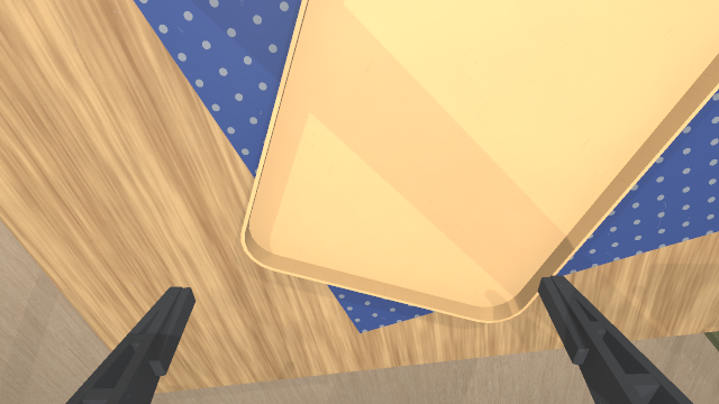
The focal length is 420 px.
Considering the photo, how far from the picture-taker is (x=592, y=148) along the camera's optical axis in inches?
9.70

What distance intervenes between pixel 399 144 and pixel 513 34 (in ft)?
0.267

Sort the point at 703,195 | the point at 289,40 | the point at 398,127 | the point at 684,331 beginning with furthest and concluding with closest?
the point at 684,331 > the point at 703,195 > the point at 398,127 > the point at 289,40

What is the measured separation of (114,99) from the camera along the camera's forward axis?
0.231m

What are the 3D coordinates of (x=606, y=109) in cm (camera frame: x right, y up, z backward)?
(13.7, 5.1, -23.2)

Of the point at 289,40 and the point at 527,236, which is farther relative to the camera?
the point at 527,236

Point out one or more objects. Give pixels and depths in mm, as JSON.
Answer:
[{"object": "tray", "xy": [467, 139], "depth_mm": 242}]

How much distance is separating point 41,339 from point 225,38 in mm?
2160

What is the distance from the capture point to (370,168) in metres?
0.253

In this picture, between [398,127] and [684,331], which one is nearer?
[398,127]

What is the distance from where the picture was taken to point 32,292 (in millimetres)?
1636

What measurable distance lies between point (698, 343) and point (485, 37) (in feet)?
7.502

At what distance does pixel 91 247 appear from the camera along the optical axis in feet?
0.958

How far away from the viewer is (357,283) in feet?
0.978

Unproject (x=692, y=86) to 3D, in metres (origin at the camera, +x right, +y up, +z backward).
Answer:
(0.178, 0.062, -0.224)

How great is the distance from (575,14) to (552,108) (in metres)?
0.048

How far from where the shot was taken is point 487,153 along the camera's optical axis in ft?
0.812

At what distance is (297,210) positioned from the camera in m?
0.271
